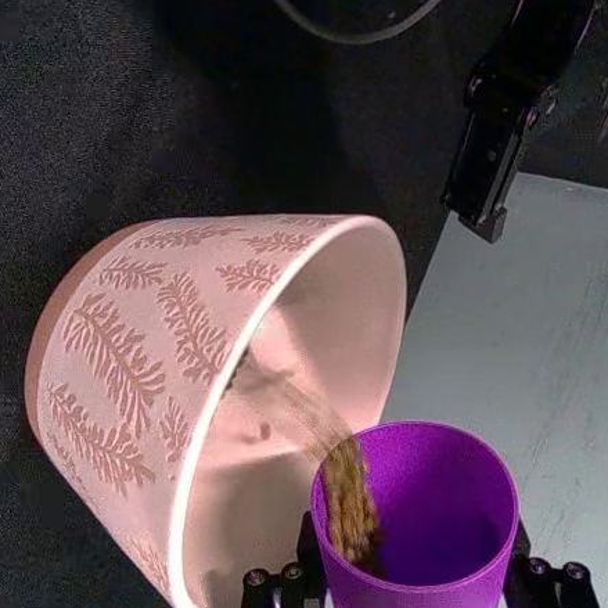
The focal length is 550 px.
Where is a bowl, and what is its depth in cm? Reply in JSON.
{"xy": [140, 371], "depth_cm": 13.0}
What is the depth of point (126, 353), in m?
0.14
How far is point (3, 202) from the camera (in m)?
0.14
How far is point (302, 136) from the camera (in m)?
0.26
